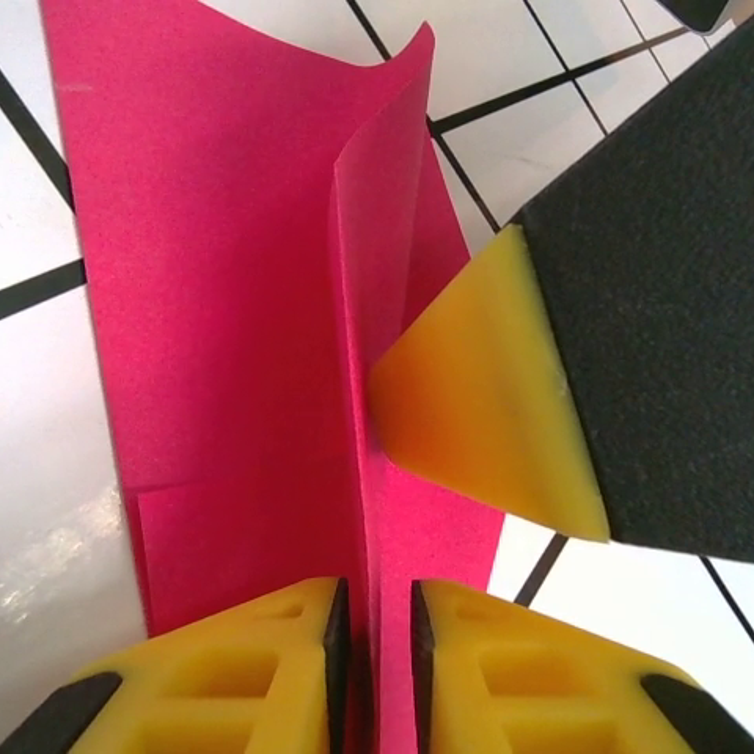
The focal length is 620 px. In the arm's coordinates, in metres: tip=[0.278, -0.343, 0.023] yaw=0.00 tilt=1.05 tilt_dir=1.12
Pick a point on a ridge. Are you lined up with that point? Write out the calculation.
Ridge: pixel (371, 316)
Where the gripper would land if lowered straight down: (380, 606)
Offset right in the picture ~ 0.006 m
Offset up in the picture ~ 0.057 m
Picture right, in the arm's axes = (cos(yaw), sin(yaw)) = (cos(0.00), sin(0.00)) = (1.000, 0.000)
Picture up, in the arm's axes = (-sin(yaw), cos(yaw)) = (0.000, 1.000)
Move = offset right * picture right + offset up * picture up = 0.006 * (1.000, 0.000) + 0.057 * (0.000, 1.000) = (0.006, 0.057) m
New position = tip + move = (0.278, -0.343) + (0.006, 0.057) = (0.284, -0.286) m
Length of the move = sqrt(0.006**2 + 0.057**2) = 0.057 m
Lined up (within 0.02 m)? 0.057 >= 0.02, so no
